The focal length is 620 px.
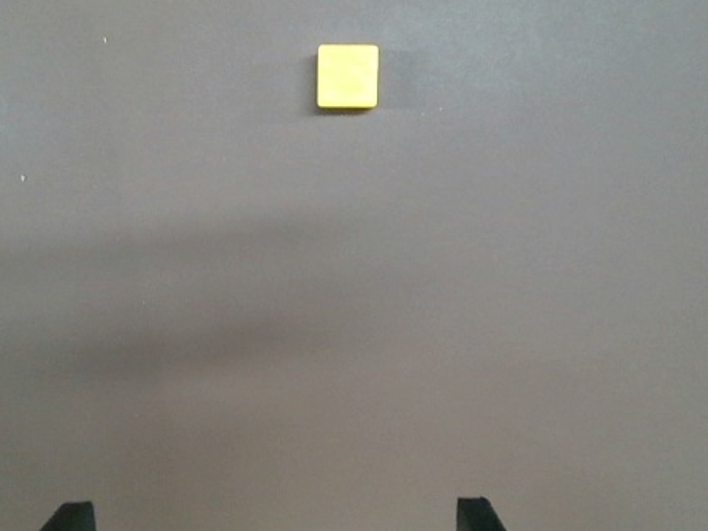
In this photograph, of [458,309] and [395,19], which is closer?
[395,19]

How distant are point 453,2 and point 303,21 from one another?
5.25 inches

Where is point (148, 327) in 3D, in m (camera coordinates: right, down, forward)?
(-0.210, 0.063, 0.612)

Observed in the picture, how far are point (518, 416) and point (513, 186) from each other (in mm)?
237

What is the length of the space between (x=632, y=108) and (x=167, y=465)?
584 millimetres

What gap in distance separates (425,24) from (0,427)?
59.7 centimetres

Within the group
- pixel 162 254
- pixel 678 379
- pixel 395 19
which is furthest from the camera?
pixel 678 379

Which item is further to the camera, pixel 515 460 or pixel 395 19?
pixel 515 460

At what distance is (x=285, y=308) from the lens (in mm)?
610

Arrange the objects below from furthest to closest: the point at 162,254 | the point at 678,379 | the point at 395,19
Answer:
the point at 678,379 → the point at 162,254 → the point at 395,19

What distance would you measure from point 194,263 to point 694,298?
49.2cm

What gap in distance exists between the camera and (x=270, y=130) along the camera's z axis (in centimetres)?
57.1

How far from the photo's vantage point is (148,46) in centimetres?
55.2

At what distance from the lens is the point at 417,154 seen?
0.579 metres

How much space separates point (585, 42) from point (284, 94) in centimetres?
27.2

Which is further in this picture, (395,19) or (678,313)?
(678,313)

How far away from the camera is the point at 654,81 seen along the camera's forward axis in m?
0.569

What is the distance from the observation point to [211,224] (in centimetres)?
59.0

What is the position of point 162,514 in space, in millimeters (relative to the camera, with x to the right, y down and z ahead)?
(-214, 278, 661)

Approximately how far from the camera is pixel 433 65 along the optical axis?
562mm

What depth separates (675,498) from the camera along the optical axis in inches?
26.21

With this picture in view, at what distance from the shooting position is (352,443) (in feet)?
2.117

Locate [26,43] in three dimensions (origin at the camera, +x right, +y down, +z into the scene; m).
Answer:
(-0.301, -0.204, 0.549)
